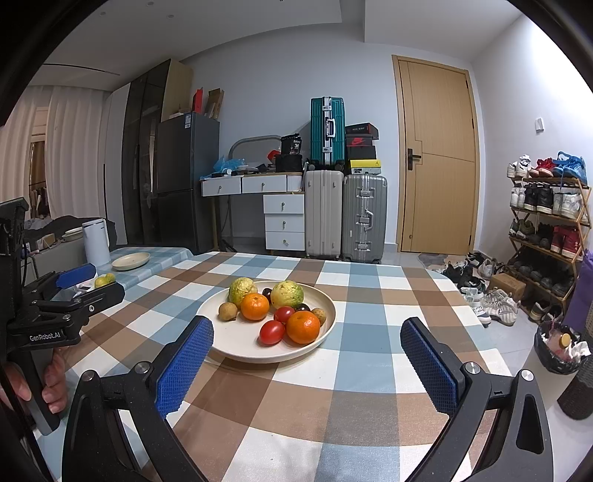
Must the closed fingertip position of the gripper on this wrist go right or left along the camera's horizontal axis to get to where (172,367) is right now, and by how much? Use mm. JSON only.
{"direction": "left", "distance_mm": 51}

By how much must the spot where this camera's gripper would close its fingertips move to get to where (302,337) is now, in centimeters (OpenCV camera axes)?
(-0.6, 6.2, 13.5)

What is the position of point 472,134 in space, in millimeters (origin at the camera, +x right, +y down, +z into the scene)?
(1910, -1417, 1820)

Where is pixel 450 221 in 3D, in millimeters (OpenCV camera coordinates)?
(1613, -396, 2175)

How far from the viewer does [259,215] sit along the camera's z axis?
7.950ft

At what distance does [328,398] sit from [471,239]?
2768 mm

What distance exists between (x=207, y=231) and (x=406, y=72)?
2876 mm

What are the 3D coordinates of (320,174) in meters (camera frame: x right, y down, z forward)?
(0.109, -0.671, 1.765)

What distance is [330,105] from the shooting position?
165.9 centimetres

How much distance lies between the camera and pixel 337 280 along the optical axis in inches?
18.97

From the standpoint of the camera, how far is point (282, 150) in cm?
187.1

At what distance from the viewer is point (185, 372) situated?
0.07 metres

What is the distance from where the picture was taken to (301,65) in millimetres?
1885

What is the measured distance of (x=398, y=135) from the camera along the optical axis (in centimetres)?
199.9

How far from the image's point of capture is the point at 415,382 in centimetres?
20.4

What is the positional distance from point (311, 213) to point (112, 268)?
152.1 cm

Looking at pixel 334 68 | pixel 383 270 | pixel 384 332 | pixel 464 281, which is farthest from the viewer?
pixel 334 68

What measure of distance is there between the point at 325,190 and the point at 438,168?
4.447ft

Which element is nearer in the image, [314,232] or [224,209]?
[314,232]

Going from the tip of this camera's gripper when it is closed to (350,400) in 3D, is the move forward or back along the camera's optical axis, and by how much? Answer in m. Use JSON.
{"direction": "forward", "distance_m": 0.063}

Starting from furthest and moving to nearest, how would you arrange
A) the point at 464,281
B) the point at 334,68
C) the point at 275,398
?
the point at 334,68, the point at 464,281, the point at 275,398

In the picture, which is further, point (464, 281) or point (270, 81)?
point (270, 81)

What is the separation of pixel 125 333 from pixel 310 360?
0.961 feet

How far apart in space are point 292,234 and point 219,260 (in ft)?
4.56

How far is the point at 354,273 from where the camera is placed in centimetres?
52.3

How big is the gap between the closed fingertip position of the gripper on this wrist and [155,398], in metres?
0.09

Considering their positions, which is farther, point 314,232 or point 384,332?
point 314,232
